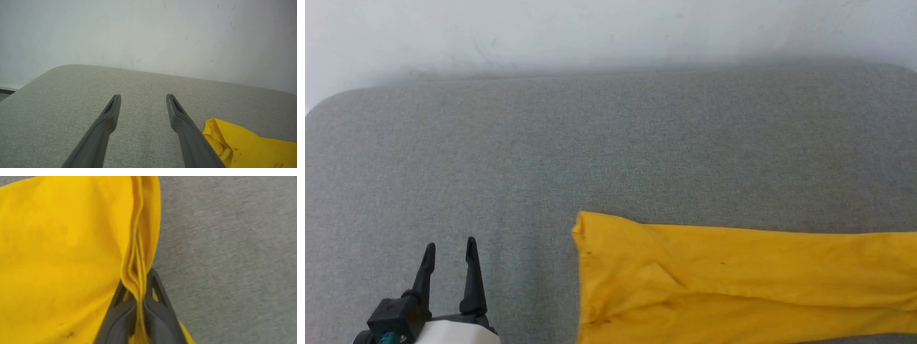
Query: Which of the surface at [180, 220] and the surface at [21, 235] is at the greater distance from the camera? Answer in a sentence.
Result: When the surface at [180, 220] and the surface at [21, 235] are compared by camera distance, the farther is the surface at [180, 220].
Query: Depth to the surface at [287, 266], please. A rough figure will do. Answer in a sentence.
Result: Seen from the camera, the surface at [287, 266] lies at a depth of 16 cm.
Query: Quick check: how far is the surface at [38, 178] from the surface at [247, 198]? A rough figure will do. Answer in a sentence.
Result: The real-world distance between the surface at [38, 178] and the surface at [247, 198] is approximately 15 cm.
Query: Tell me how far into the scene the surface at [247, 198] sits, measured from the camera. A rough figure will do. Answer in a sentence.
Result: Measured from the camera, the surface at [247, 198] is 16 cm away.
Query: What's the z-distance of the surface at [198, 225] from the camera? A rough figure will do. Answer in a sentence.
Result: From where the picture was taken, the surface at [198, 225] is about 15 cm away.
